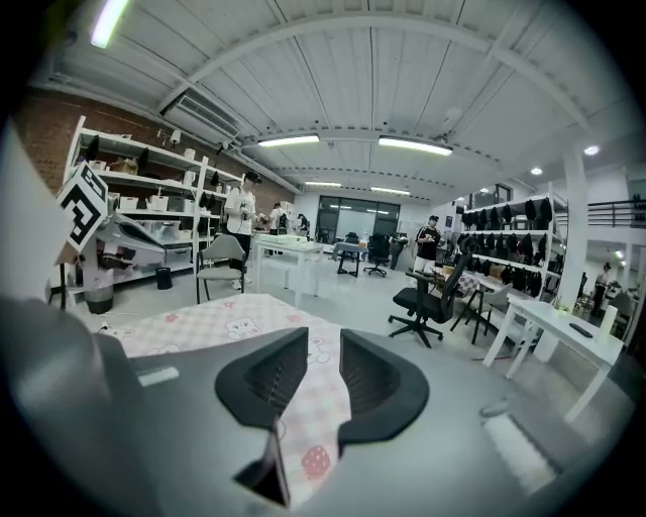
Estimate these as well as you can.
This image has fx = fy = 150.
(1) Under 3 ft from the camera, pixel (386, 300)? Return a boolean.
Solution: false
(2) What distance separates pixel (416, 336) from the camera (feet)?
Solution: 5
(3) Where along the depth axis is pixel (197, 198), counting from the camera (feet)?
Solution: 6
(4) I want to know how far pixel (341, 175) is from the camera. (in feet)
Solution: 13
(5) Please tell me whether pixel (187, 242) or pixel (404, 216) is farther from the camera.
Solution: pixel (404, 216)
